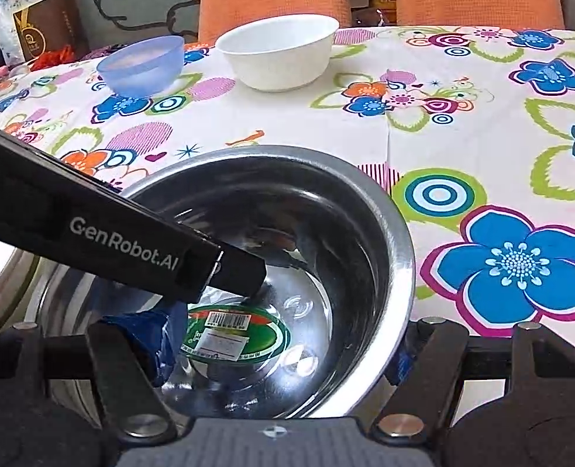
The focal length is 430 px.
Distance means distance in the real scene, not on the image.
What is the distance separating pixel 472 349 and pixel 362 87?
1.051ft

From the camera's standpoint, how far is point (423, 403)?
2.57 inches

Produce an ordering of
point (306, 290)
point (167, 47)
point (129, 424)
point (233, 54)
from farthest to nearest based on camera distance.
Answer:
point (167, 47)
point (233, 54)
point (306, 290)
point (129, 424)

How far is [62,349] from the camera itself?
3.37 inches

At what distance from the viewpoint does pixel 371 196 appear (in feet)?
0.463

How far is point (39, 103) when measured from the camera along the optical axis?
0.509 m

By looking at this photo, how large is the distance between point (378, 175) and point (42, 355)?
22.7 cm

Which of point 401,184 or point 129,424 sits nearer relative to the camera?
point 129,424

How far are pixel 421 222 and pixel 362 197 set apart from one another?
10.1 centimetres

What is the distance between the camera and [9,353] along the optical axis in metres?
0.074

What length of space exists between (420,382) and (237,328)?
0.099m

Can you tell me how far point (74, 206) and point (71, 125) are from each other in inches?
15.48

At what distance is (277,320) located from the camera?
0.161 metres

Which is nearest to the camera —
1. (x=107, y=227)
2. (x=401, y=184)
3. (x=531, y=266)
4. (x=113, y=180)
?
(x=107, y=227)

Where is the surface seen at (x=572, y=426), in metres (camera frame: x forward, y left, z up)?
(0.051, -0.043, -0.030)

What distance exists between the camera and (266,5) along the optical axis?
88.2 centimetres

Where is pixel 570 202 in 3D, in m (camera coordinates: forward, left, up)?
(0.217, -0.166, 0.014)

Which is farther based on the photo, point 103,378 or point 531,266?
point 531,266

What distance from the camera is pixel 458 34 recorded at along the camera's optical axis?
1.464 ft

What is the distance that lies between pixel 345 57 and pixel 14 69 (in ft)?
5.006

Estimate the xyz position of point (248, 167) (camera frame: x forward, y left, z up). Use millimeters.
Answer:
(174, 15, 26)

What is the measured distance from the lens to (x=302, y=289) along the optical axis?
6.62 inches
